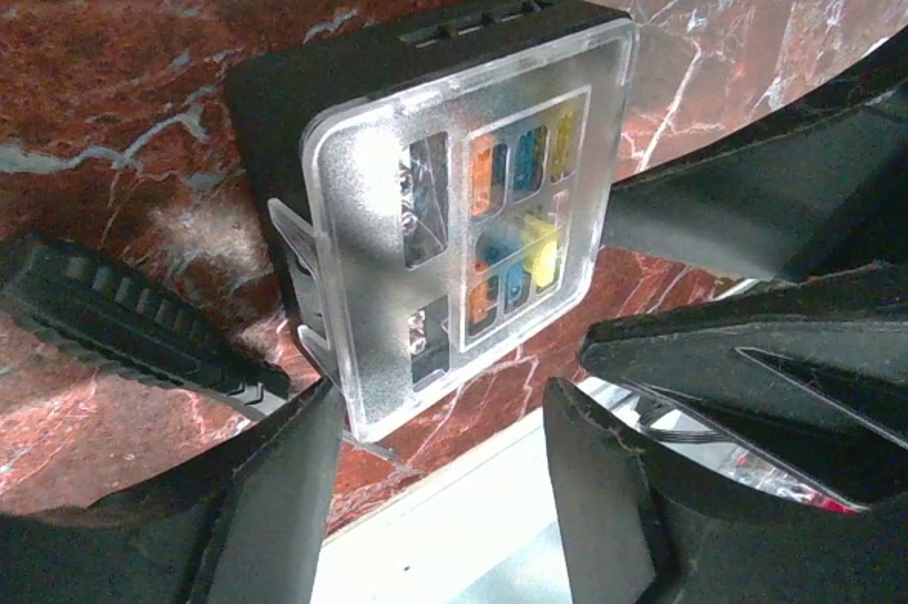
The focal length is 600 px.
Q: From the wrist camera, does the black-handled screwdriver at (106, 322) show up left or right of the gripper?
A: Left
